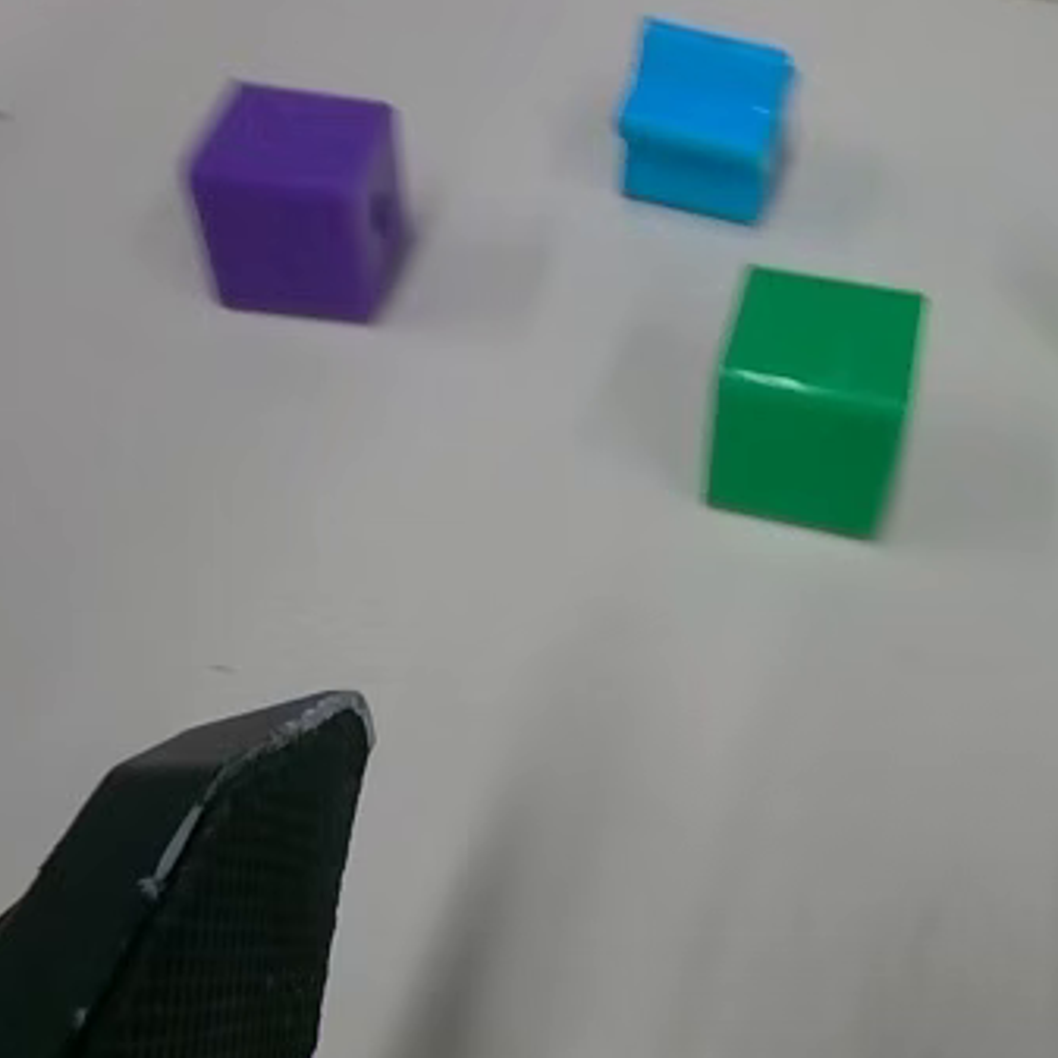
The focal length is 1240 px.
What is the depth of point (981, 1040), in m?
0.16
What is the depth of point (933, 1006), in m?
0.16
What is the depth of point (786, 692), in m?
0.20
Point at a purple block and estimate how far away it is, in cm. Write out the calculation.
Pixel: (296, 183)
Opposite edges: (287, 310), (309, 92)
Apparent size = √((309 - 287)² + (310 - 92)²) = 219 px
Physical size ≈ 4.1 cm
Depth = focal length × physical size / apparent size = 1240 × 4.1 / 219 = 23.2 cm
